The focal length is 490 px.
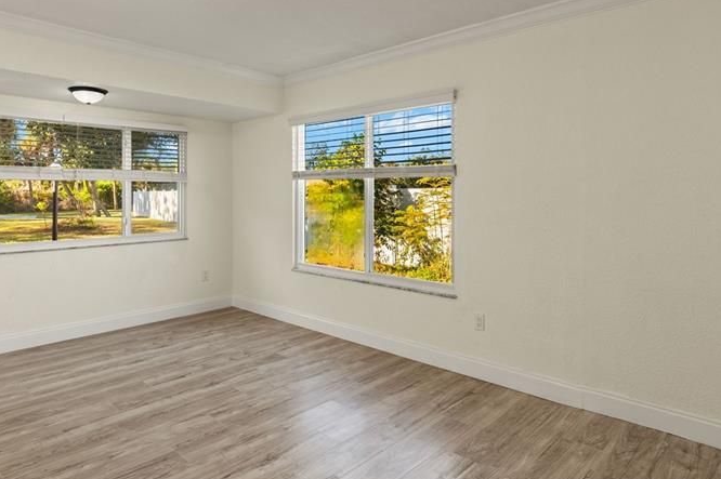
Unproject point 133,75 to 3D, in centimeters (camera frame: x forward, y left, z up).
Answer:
(389, 191, 138)

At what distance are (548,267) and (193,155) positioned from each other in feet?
12.8

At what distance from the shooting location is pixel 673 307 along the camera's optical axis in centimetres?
305

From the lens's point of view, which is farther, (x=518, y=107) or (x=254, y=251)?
(x=254, y=251)

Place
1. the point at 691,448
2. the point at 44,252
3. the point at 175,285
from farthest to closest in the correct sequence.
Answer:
1. the point at 175,285
2. the point at 44,252
3. the point at 691,448

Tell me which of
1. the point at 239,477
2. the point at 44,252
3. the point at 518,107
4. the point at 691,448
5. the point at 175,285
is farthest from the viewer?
the point at 175,285

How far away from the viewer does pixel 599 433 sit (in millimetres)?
3093

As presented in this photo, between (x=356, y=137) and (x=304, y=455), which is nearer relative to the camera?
(x=304, y=455)

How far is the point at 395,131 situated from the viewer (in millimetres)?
4342

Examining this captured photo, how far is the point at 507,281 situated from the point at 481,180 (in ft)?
2.53

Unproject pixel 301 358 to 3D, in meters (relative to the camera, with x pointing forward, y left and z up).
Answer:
(4.24, 0.51, -0.98)

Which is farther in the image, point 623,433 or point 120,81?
point 120,81

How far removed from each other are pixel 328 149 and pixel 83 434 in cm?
316

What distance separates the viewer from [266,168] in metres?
5.44

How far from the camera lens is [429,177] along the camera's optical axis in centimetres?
416

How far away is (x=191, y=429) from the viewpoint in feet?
9.74

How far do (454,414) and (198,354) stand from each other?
2206 millimetres

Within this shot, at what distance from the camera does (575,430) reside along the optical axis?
3.12 m

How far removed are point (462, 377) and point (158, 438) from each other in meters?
2.18

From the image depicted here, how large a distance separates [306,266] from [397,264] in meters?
1.14

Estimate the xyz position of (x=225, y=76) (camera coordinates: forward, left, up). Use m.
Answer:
(4.61, 1.33, 1.60)

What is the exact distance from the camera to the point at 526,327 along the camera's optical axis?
3647 mm

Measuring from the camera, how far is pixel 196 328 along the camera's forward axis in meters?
5.04
